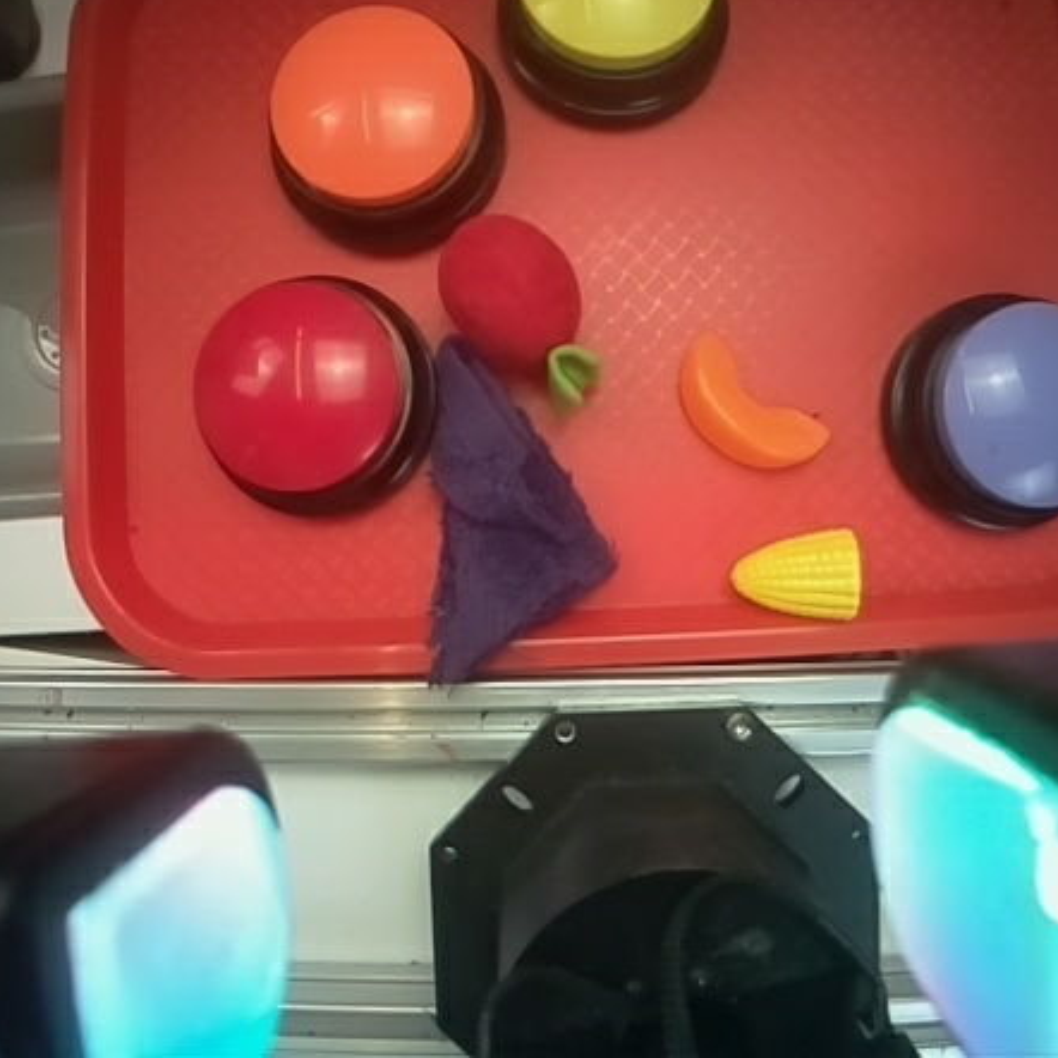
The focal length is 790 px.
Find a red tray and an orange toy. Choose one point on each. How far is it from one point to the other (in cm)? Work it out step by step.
Red tray: pixel (961, 56), depth ~ 29.8 cm
Orange toy: pixel (745, 408), depth ~ 28.2 cm
Difference in the image plane ~ 16.8 cm
Depth difference = 29.8 - 28.2 = 1.6 cm
Total distance = sqrt(difference in the image plane**2 + depth difference**2) = sqrt(16.8**2 + 1.6**2) = 16.9 cm
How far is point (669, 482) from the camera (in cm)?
29.1
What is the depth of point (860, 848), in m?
0.269
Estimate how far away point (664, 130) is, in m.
0.296
